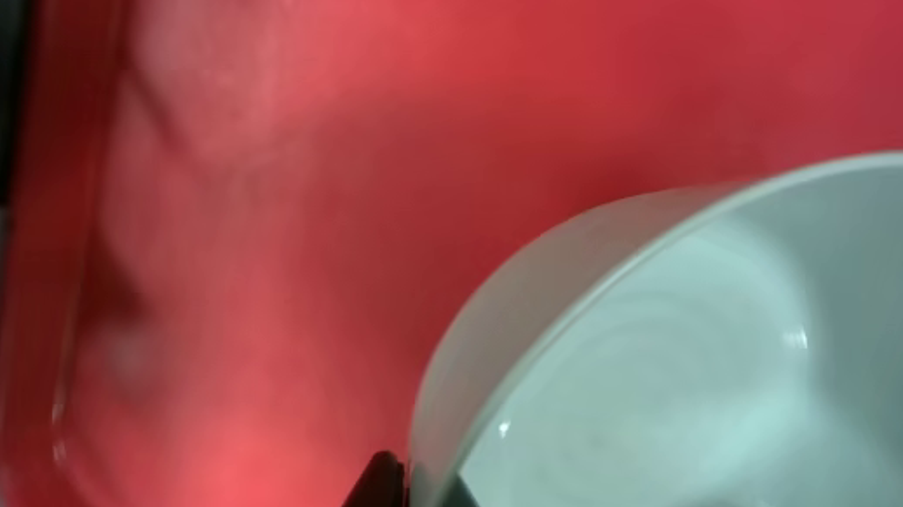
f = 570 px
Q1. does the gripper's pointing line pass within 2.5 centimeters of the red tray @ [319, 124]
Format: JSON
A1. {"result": false}

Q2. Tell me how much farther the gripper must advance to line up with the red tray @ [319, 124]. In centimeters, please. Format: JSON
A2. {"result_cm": 9.5}

